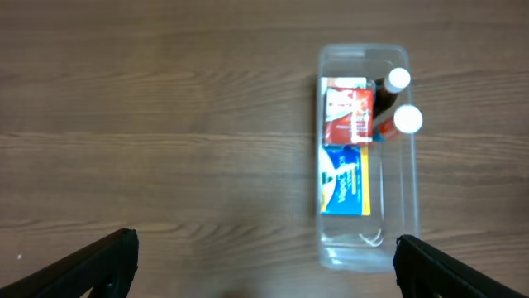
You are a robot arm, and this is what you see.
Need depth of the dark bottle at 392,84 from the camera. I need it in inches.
14.7
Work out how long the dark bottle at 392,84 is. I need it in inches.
2.7
